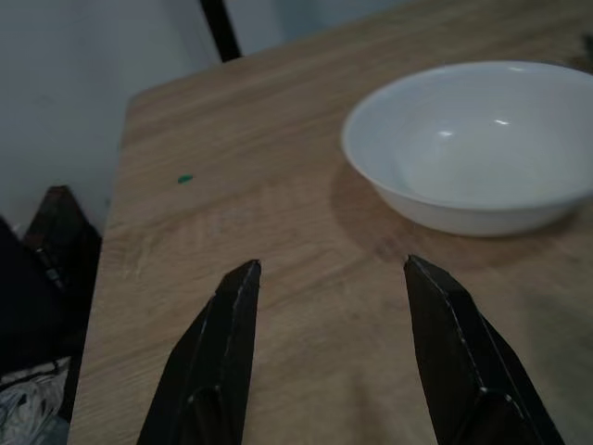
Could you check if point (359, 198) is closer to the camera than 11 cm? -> No.
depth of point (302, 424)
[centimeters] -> Roughly 16.9 cm from the viewpoint.
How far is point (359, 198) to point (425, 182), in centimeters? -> About 4.7 cm, straight-line.
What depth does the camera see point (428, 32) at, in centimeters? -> It's about 46.7 cm away.
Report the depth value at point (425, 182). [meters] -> The depth is 0.257 m.
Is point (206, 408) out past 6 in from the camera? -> No.
